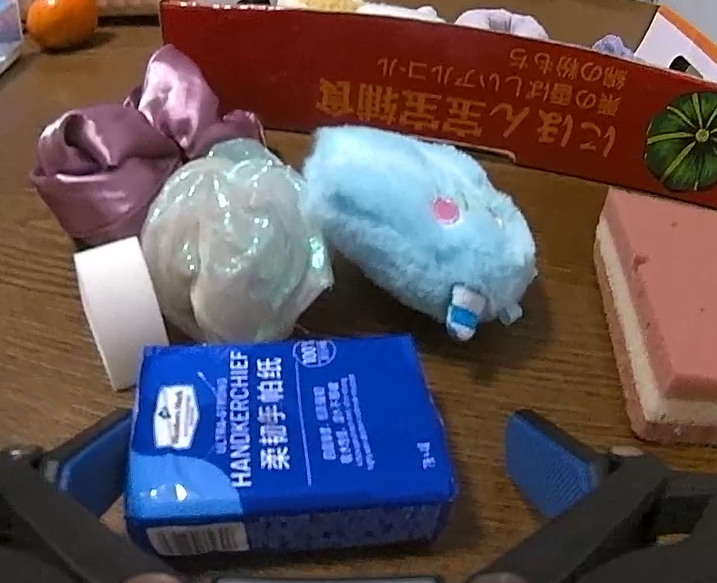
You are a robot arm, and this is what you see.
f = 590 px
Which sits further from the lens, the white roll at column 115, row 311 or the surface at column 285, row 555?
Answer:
When the surface at column 285, row 555 and the white roll at column 115, row 311 are compared by camera distance, the farther is the white roll at column 115, row 311.
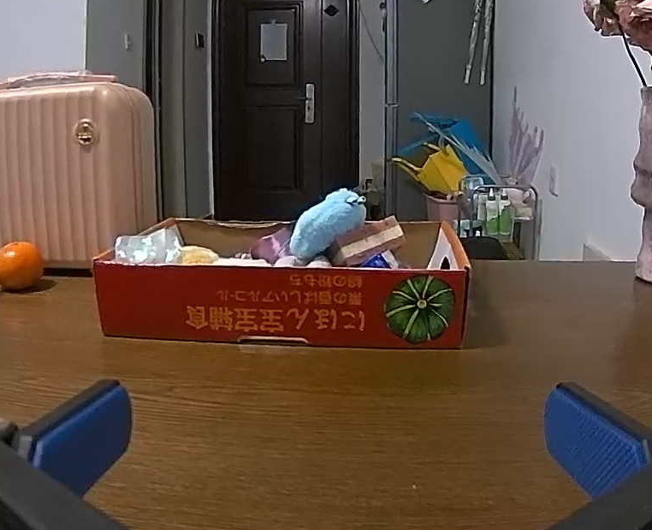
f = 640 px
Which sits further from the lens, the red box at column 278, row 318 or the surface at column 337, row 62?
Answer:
When the surface at column 337, row 62 and the red box at column 278, row 318 are compared by camera distance, the farther is the surface at column 337, row 62.
